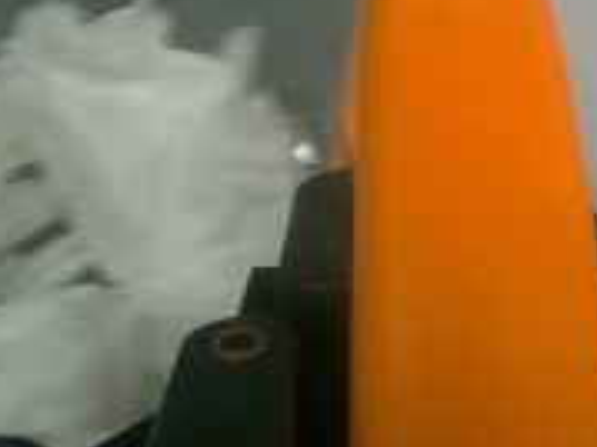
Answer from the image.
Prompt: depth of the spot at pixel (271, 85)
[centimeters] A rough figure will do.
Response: 17 cm

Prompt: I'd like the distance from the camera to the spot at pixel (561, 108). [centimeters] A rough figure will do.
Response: 8 cm

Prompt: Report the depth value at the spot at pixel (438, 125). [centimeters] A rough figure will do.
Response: 8 cm

